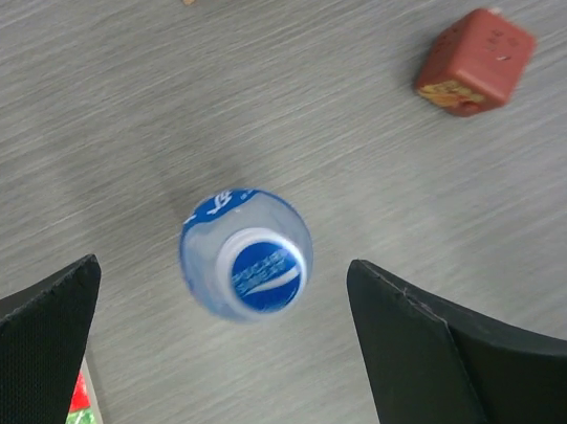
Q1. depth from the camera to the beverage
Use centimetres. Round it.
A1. Approximately 17 centimeters

